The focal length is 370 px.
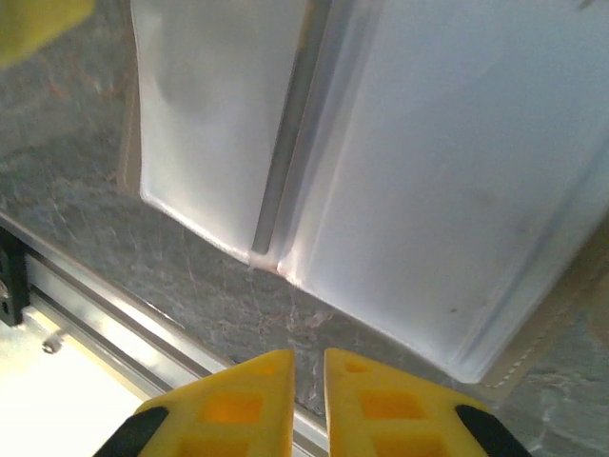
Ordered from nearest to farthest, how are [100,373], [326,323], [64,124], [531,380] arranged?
1. [531,380]
2. [326,323]
3. [64,124]
4. [100,373]

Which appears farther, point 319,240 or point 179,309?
point 179,309

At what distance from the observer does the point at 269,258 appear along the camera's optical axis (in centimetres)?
12.7

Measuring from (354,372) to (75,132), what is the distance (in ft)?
0.543

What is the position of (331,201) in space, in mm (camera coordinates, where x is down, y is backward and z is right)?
(-7, -109, 7)

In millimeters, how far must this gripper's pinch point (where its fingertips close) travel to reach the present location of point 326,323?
43

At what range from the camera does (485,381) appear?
0.375 ft

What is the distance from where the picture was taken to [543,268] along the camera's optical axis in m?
0.095

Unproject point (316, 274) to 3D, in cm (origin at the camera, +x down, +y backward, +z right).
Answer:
(1.6, -12.0, 0.3)

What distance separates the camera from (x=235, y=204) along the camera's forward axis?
12.5 centimetres

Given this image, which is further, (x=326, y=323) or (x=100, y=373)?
(x=100, y=373)

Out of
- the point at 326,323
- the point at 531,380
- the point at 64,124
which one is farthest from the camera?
the point at 64,124

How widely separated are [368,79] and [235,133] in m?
0.045

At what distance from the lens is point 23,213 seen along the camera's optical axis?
21.5 cm

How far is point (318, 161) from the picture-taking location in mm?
110

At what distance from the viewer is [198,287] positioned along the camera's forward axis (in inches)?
6.41

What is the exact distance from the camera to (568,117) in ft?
0.253

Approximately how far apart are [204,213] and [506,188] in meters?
0.094

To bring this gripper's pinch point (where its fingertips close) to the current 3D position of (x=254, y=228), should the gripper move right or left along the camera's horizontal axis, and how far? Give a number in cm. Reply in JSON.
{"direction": "left", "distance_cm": 1.8}

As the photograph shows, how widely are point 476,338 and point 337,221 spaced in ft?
0.171

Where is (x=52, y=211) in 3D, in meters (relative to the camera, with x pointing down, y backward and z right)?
(-0.007, -0.199, -0.138)

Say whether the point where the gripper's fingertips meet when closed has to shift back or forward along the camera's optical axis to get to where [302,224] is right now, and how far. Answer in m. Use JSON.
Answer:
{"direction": "forward", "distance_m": 0.025}

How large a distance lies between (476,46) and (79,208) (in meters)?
0.188

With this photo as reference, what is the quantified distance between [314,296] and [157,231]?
79mm

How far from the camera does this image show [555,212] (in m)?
0.085

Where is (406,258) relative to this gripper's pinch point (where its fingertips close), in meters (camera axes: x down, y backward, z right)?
(-0.026, -0.012, 0.027)
